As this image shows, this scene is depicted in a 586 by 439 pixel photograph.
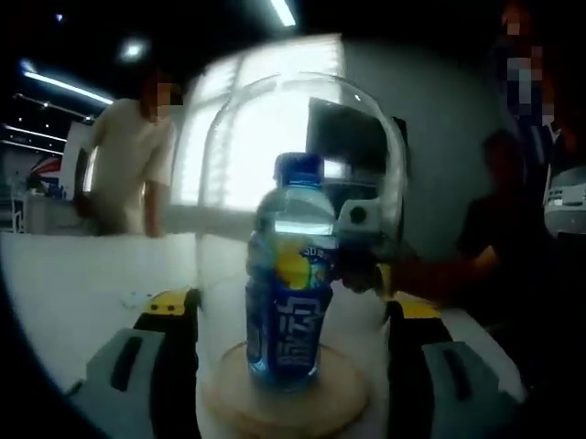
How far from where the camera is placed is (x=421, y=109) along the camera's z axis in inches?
42.52

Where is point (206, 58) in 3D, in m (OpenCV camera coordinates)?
(-1.428, -2.407, 2.045)

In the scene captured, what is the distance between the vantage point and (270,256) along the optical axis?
121 mm

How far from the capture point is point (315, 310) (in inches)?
4.79

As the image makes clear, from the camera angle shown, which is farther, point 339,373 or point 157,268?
point 157,268

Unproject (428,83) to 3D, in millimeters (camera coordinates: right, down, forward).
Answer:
(1069, -1064, 1047)

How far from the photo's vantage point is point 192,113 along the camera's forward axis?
1930mm

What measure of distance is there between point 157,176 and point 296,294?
37.89 inches

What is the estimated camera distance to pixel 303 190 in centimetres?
12.8

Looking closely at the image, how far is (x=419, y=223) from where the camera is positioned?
106.2cm

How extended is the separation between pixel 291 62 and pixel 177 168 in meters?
1.72

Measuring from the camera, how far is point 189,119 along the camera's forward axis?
6.362ft

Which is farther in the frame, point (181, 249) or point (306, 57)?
point (306, 57)

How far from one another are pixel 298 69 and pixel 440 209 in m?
1.70

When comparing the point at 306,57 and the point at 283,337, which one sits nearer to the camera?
the point at 283,337

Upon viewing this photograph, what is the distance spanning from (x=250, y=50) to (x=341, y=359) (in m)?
2.77

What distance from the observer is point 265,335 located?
12.0 centimetres

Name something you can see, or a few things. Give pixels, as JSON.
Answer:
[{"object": "cover", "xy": [302, 209]}]
